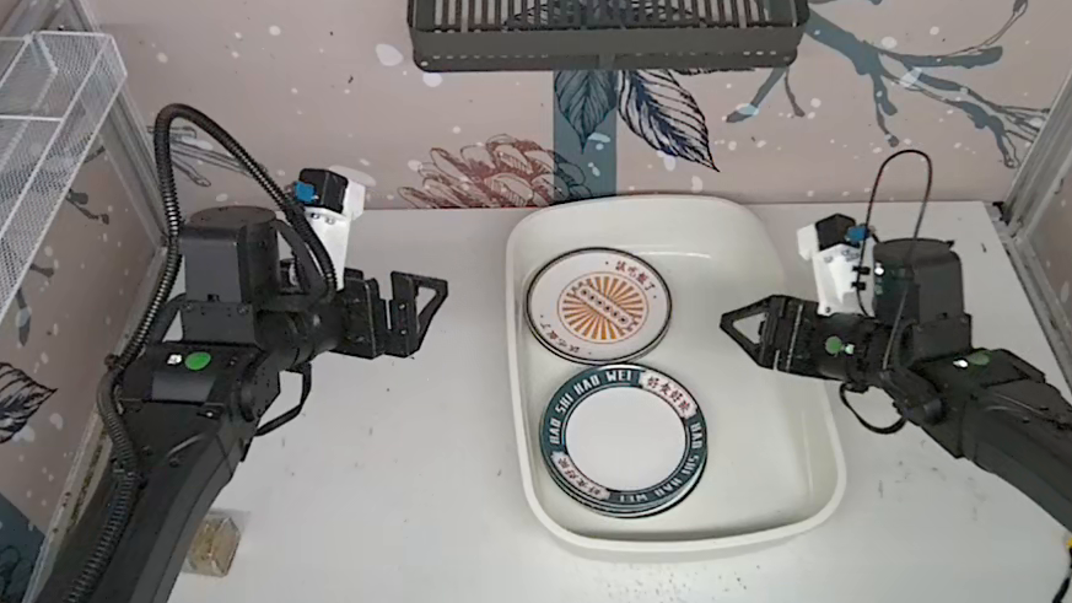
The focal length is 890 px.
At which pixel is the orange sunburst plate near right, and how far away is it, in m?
(586, 303), 1.117 m
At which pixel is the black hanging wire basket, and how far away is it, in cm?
(544, 20), 107.3 cm
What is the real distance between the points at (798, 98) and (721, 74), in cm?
11.2
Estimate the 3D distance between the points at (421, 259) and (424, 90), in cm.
25.6
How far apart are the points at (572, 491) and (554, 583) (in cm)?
9.3
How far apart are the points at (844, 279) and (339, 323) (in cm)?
43.9
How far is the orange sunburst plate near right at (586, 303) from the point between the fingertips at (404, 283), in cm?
36.2
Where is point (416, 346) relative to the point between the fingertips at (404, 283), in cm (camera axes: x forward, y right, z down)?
-7.4, 2.2, 5.3
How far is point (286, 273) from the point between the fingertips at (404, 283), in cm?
11.0
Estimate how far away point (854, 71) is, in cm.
111.6
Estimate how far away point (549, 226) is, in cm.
110.6
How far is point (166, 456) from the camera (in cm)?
51.4
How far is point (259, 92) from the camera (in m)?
1.126
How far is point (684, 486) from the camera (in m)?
0.936
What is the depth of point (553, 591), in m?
0.897
